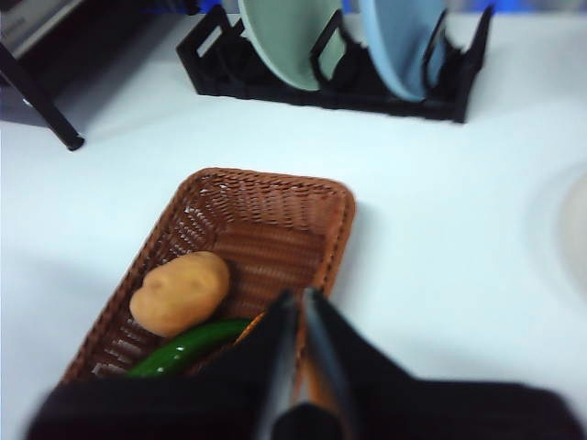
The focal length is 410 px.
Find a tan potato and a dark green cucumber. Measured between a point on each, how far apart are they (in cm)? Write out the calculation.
Tan potato: at (182, 291), depth ≈ 36.2 cm
Dark green cucumber: at (170, 359), depth ≈ 35.6 cm
Gap in the image plane ≈ 5.8 cm
Depth gap = 36.2 - 35.6 = 0.6 cm
Straight-line distance = √(gap in the image plane² + depth gap²) = √(5.8² + 0.6²) = 5.8 cm
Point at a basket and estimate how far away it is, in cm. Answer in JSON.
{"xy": [278, 226], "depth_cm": 46.6}
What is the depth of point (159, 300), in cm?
35.6
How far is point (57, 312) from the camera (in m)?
0.463
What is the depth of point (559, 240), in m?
0.407
